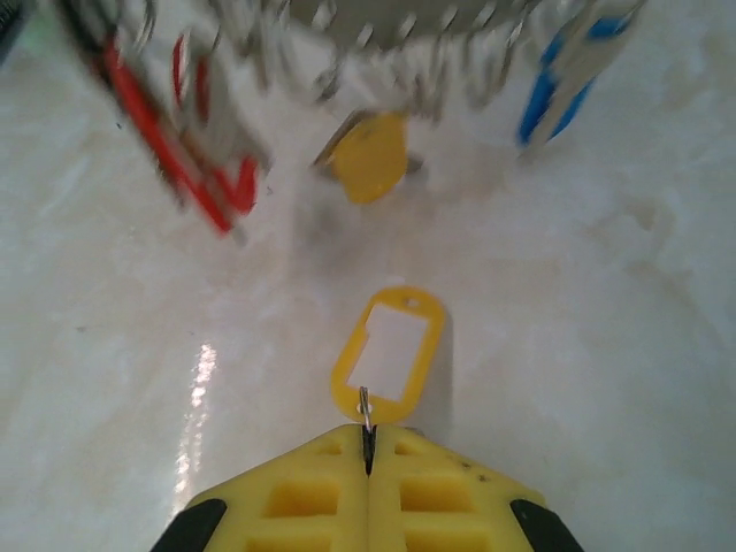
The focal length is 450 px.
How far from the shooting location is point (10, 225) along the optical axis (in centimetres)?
16.0

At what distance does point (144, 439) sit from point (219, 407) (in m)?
0.02

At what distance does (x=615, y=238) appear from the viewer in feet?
0.47

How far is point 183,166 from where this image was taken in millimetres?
88

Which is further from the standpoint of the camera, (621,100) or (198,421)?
(621,100)

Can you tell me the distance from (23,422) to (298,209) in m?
0.10

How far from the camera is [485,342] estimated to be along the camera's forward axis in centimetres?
12.9

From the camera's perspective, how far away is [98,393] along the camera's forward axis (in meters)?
0.13

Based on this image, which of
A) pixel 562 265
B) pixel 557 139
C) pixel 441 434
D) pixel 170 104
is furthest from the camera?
pixel 557 139

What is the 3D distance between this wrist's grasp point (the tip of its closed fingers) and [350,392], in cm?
2.1

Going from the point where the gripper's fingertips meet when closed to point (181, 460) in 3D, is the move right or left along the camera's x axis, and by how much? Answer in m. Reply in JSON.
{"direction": "left", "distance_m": 0.050}

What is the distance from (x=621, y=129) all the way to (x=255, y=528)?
6.82 inches

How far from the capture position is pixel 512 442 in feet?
0.38

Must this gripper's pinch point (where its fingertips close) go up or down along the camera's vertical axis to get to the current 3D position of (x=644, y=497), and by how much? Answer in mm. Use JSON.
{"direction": "down", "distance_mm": 17}

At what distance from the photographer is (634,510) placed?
0.354 ft

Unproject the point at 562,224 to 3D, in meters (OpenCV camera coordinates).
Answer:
(0.063, -0.018, 0.146)

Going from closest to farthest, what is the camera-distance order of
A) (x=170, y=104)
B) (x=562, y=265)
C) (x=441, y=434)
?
(x=170, y=104) → (x=441, y=434) → (x=562, y=265)

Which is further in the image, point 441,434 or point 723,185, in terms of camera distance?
point 723,185

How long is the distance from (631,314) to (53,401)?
169mm

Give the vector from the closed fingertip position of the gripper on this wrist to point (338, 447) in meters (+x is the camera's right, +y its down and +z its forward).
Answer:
(-0.006, -0.005, -0.012)

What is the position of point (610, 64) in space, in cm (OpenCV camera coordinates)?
(9.7, -8.6, 17.9)

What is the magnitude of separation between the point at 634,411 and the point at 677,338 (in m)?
0.03

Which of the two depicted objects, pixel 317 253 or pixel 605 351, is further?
pixel 317 253

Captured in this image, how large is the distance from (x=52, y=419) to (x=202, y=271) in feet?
0.19

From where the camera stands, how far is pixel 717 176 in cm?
15.1

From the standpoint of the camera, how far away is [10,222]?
0.16m

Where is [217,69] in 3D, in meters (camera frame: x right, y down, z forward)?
(-0.031, -0.044, 0.093)
